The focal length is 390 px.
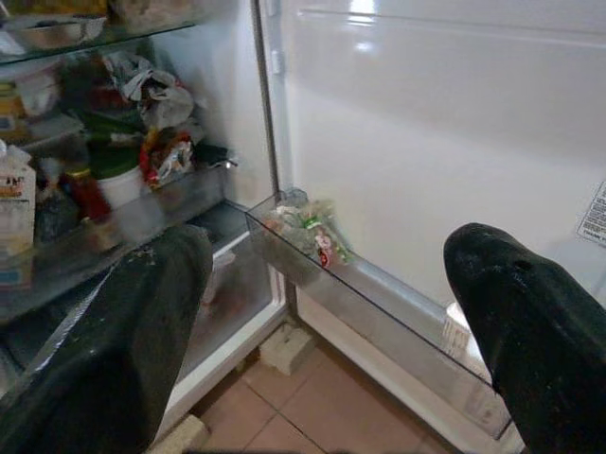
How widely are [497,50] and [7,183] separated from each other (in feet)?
1.99

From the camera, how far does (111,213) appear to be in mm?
646

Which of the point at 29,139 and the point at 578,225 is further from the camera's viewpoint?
the point at 29,139

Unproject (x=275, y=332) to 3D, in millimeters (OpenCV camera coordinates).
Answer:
(-74, 254, 929)

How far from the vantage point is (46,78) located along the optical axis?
0.64 meters

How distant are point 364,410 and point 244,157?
1.949 feet

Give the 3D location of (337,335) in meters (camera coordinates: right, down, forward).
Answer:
(0.065, 0.221, 0.786)

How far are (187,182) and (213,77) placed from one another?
0.20 meters

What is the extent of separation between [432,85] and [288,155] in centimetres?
29.0

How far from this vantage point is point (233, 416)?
0.83 metres

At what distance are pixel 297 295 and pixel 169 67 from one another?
20.76 inches

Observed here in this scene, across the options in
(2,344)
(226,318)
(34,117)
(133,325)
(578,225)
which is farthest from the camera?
(226,318)

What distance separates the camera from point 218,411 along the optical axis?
2.755 ft

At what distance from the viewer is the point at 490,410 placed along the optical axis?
38.2cm

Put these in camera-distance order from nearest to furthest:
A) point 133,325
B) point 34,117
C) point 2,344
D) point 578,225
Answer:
point 133,325 < point 578,225 < point 2,344 < point 34,117

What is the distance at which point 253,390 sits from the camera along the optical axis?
2.870ft

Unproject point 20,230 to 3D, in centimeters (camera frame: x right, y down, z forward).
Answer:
(-40.8, 0.4, 54.6)

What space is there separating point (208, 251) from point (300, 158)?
0.52 meters

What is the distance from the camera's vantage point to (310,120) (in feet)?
1.84

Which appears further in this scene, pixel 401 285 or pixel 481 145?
pixel 401 285

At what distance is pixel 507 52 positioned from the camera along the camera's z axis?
32.9 centimetres

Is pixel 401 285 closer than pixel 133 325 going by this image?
No

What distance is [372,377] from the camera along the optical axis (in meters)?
0.80
